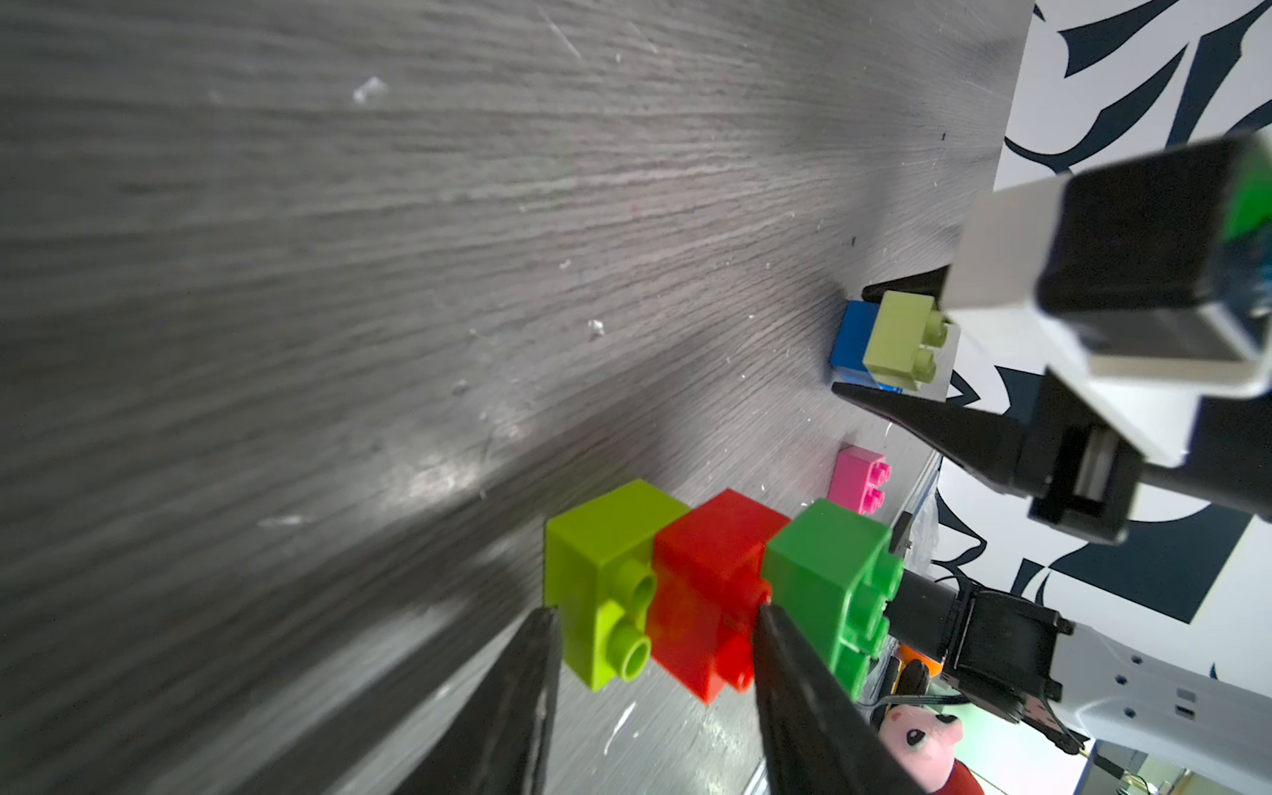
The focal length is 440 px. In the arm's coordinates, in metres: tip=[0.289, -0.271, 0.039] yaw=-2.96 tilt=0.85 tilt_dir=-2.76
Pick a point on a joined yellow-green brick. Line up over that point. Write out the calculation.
Joined yellow-green brick: at (605, 563)
Spot straight below the gripper: (647, 633)
Gap right in the image: about -0.008 m
Gap up in the image: about 0.019 m
Image right, in the arm's axes = (cos(yaw), sin(yaw)) = (cos(-2.96), sin(-2.96)) = (-0.984, -0.181)
Image up, in the arm's axes = (-sin(yaw), cos(yaw)) = (0.181, -0.984)
Move = gap right * image right + gap up * image up = -0.008 * (-0.984, -0.181) + 0.019 * (0.181, -0.984) = (0.011, -0.017) m
New position = tip + move = (0.289, -0.271) + (0.011, -0.017) = (0.300, -0.288) m
Distance to move = sqrt(0.011^2 + (-0.017)^2) = 0.02025 m
Lined up before moving (within 0.02 m)? 0.02025 >= 0.02, so no
